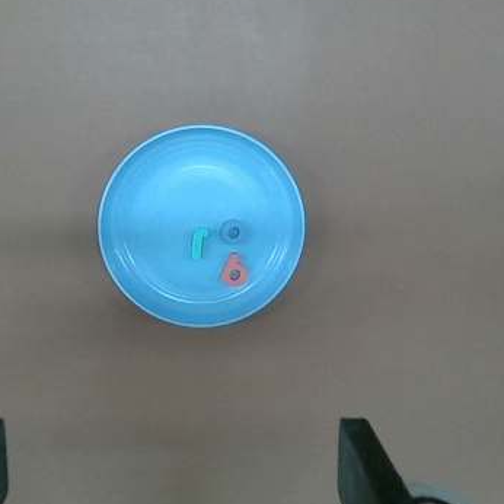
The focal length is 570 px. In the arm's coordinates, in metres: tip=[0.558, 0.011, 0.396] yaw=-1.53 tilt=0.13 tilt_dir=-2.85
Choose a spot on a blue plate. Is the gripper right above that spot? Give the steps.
Blue plate: pixel (200, 211)
Going straight down, the gripper lands at: (186, 196)
Gap right in the picture ≈ 0.013 m
Gap up in the picture ≈ -0.016 m
Picture right, in the arm's axes = (cos(yaw), sin(yaw)) = (cos(-1.53), sin(-1.53)) = (0.041, -0.999)
Picture up, in the arm's axes = (-sin(yaw), cos(yaw)) = (0.999, 0.041)
Move = gap right × picture right + gap up × picture up = 0.013 × (0.041, -0.999) + (-0.016) × (0.999, 0.041) = (-0.015, -0.014) m
Target = tip + move = (0.558, 0.011) + (-0.015, -0.014) = (0.543, -0.003) m
Distance to move = √((-0.015)² + (-0.014)²) = 0.021 m
Lined up (within 0.02 m)? 0.021 ≥ 0.02, so no
